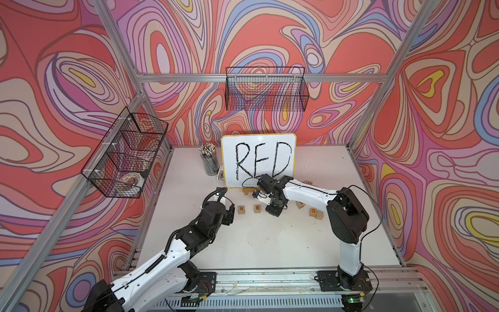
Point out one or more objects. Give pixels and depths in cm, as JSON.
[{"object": "wooden block letter R", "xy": [241, 209], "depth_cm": 91.8}, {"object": "aluminium base rail", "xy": [201, 289], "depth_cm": 72.9}, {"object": "cup of pencils", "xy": [208, 151], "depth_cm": 94.7}]
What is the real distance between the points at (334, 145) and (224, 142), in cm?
78.1
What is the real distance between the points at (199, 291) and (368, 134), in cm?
114.6
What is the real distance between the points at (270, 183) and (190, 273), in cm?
42.2
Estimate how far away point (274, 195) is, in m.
0.69
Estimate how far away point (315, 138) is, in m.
1.24
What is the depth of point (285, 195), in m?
0.66
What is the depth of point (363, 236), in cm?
54.2
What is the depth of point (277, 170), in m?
0.94
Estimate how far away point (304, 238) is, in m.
0.86
